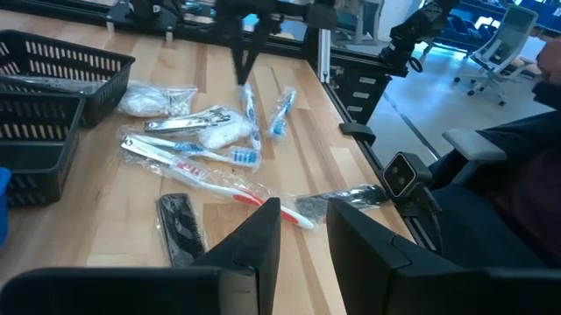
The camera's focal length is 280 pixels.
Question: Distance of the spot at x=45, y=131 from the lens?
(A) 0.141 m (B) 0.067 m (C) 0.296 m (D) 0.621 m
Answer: (C)

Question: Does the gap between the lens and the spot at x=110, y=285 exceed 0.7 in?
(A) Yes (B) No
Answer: (A)

